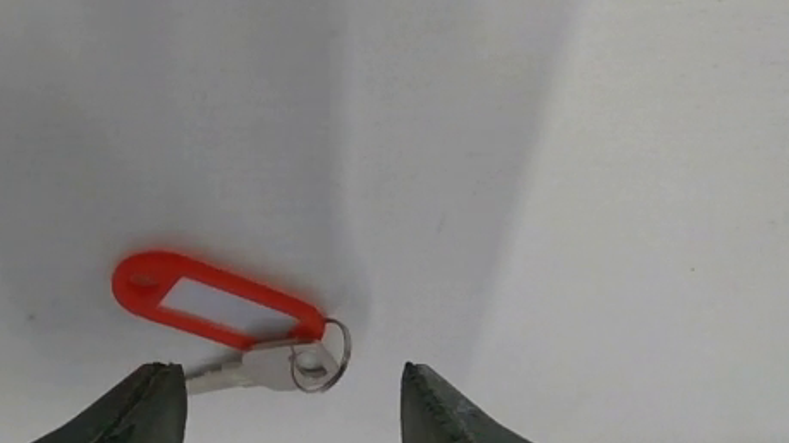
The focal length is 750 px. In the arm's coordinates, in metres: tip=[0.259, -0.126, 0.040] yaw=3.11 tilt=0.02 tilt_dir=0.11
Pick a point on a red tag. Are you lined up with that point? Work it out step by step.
Red tag: pixel (179, 291)
Spot straight below the gripper: (293, 306)
Gap right in the image: about -0.025 m
Gap up in the image: about 0.002 m
Image right, in the arm's axes = (cos(yaw), sin(yaw)) = (cos(3.11), sin(3.11)) = (-1.000, 0.032)
Image up, in the arm's axes = (-sin(yaw), cos(yaw)) = (-0.032, -1.000)
Move = gap right * image right + gap up * image up = -0.025 * (-1.000, 0.032) + 0.002 * (-0.032, -1.000) = (0.025, -0.003) m
Target = tip + move = (0.259, -0.126) + (0.025, -0.003) = (0.284, -0.129) m
Distance to move = sqrt(0.025^2 + (-0.003)^2) = 0.025 m
Lined up (within 0.02 m)? 0.025 >= 0.02, so no
